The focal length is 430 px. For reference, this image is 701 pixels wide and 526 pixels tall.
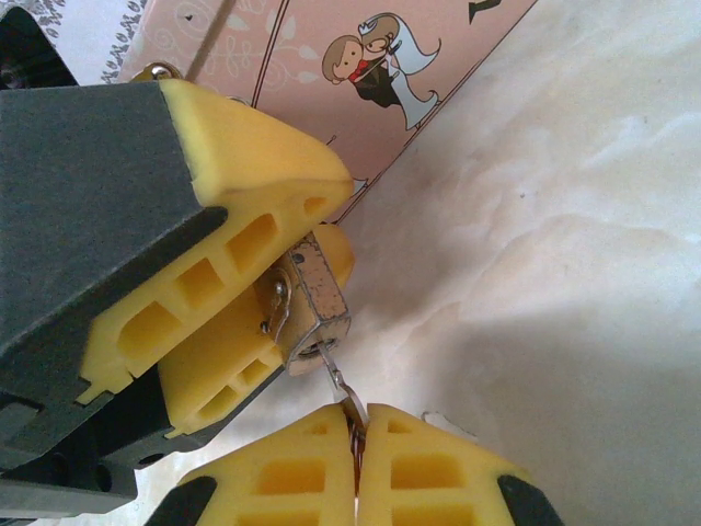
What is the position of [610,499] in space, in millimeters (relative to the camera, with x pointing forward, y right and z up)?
(72, 44, -39)

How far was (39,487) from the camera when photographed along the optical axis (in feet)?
0.262

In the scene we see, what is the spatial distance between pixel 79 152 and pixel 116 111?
0.011 m

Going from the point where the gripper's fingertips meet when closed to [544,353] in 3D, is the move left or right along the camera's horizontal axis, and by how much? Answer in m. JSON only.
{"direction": "right", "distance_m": 0.039}

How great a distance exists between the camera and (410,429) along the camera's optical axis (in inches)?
3.11

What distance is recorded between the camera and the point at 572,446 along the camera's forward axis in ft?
0.258

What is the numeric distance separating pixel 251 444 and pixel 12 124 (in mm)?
70

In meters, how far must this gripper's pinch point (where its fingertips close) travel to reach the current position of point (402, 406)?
0.025

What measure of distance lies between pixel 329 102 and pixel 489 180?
0.172ft

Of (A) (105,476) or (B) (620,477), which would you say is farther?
(A) (105,476)

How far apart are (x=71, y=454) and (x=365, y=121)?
117 mm

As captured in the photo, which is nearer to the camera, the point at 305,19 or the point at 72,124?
the point at 72,124

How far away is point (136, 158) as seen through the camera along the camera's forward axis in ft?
0.237

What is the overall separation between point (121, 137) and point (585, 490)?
0.102 m

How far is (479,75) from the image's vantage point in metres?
0.132

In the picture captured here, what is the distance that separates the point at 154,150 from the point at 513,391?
84 mm

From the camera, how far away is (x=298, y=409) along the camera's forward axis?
152mm

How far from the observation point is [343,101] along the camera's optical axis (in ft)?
0.425

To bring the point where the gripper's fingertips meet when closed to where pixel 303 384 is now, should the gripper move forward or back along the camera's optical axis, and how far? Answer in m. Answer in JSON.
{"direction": "forward", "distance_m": 0.061}

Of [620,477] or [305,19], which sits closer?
[620,477]

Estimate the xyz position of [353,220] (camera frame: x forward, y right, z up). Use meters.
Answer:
(0.162, 0.001, 0.018)

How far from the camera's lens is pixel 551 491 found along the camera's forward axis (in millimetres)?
79

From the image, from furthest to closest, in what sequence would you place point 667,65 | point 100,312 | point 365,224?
1. point 365,224
2. point 667,65
3. point 100,312

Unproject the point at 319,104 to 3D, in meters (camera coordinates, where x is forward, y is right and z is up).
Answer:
(0.128, -0.009, 0.048)

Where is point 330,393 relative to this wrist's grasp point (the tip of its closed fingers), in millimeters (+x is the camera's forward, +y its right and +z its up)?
(47, -7, -6)

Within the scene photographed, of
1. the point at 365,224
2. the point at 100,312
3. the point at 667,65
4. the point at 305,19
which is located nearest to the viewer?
the point at 100,312

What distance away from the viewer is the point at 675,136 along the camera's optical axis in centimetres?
8.1
